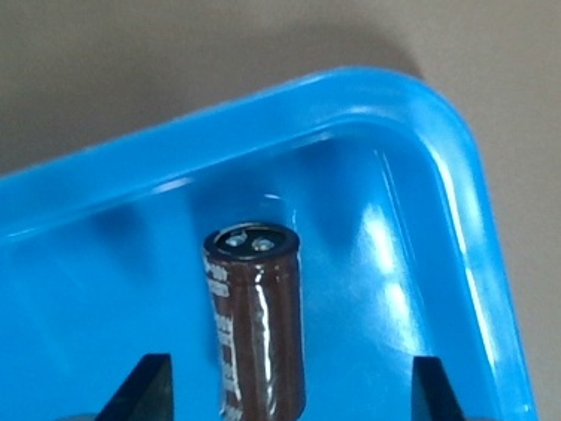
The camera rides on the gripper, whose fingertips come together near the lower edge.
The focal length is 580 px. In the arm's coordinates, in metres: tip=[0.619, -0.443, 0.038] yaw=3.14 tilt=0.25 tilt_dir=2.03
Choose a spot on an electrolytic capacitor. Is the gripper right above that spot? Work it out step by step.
Electrolytic capacitor: at (252, 320)
Where the gripper would land: (288, 369)
Offset right in the image ≈ -0.009 m
Offset up in the image ≈ 0.020 m
Image right, in the arm's axes = (cos(yaw), sin(yaw)) = (cos(3.14), sin(3.14)) = (-1.000, 0.002)
Image up, in the arm's axes = (-sin(yaw), cos(yaw)) = (-0.002, -1.000)
Move = offset right · image right + offset up · image up = -0.009 · (-1.000, 0.002) + 0.020 · (-0.002, -1.000) = (0.009, -0.020) m
Target = tip + move = (0.619, -0.443) + (0.009, -0.020) = (0.628, -0.463) m
Length of the move = √(0.009² + (-0.020)²) = 0.022 m
Lined up (within 0.02 m)? 0.022 ≥ 0.02, so no
